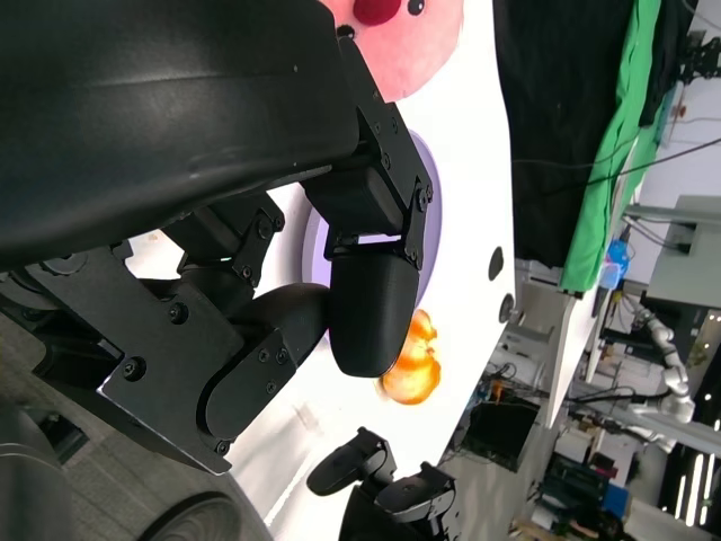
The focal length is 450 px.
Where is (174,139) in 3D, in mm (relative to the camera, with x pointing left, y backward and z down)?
(26, -61, -18)

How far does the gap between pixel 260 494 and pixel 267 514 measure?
0.098 feet

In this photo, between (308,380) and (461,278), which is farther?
(461,278)

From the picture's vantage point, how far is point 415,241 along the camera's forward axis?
5.32 inches

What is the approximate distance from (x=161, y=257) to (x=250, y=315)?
0.163m

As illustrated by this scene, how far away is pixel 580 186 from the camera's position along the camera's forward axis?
0.946 meters

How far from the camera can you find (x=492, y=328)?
840mm

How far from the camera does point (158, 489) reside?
1.132m

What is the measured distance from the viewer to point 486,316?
78.6 centimetres

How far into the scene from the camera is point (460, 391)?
2.509 feet

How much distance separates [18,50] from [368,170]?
7.8 centimetres

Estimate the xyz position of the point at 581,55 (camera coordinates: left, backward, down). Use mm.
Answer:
(-381, -783, -381)

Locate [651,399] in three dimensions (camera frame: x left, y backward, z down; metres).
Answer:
(-1.506, -2.336, 0.681)

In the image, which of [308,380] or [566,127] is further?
[566,127]

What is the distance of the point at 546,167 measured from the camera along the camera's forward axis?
93.3 cm

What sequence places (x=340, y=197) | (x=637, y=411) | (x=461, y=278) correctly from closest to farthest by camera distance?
(x=340, y=197) < (x=461, y=278) < (x=637, y=411)

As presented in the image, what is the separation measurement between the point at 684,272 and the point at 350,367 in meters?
1.611

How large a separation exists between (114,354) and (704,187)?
2.152 m

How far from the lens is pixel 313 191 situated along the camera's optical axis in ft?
0.406

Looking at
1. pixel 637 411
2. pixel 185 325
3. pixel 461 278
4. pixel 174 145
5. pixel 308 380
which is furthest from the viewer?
pixel 637 411

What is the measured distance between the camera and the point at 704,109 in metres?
1.528

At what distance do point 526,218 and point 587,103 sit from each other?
0.288 meters

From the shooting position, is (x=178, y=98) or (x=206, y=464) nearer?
(x=178, y=98)
